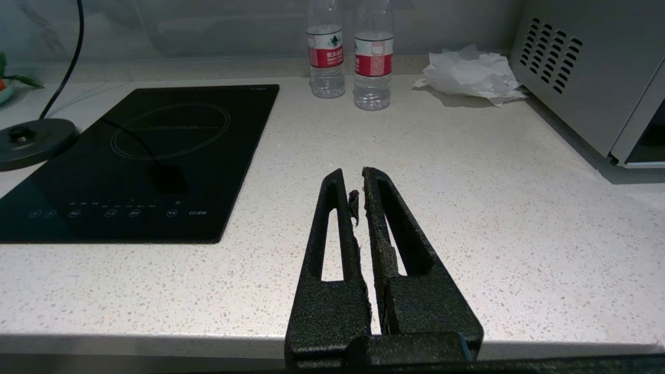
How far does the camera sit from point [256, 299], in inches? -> Somewhere near 11.8 inches.
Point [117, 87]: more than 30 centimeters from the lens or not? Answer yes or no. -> Yes.
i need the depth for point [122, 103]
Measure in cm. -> The camera is 63.5 centimeters from point [122, 103].
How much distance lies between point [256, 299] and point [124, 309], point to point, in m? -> Around 0.118 meters.
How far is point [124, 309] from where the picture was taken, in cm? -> It's about 29.6 centimeters away.
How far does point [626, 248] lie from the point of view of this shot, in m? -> It's roughly 0.328 meters from the lens.
